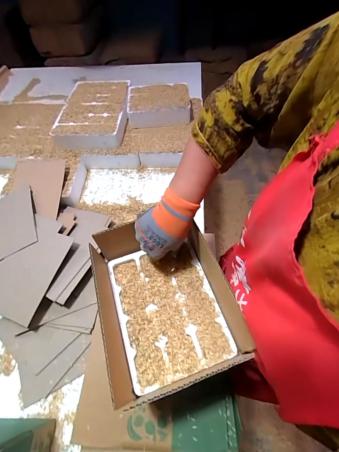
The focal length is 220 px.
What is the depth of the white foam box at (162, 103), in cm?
92.0
